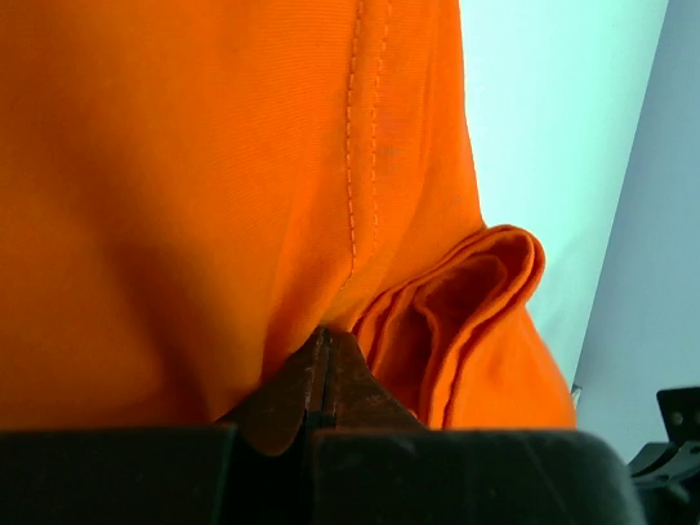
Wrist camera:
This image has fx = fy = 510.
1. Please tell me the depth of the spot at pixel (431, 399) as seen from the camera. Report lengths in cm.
Approx. 16.5 cm.
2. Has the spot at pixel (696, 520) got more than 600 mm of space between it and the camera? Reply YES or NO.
NO.
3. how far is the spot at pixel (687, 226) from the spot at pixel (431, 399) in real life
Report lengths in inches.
Approx. 22.9 in.
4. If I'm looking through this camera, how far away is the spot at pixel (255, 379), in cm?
Approx. 11.6 cm.
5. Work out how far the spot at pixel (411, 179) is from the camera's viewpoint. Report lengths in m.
Approx. 0.156 m.
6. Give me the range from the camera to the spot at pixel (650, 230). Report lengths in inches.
Approx. 24.5 in.
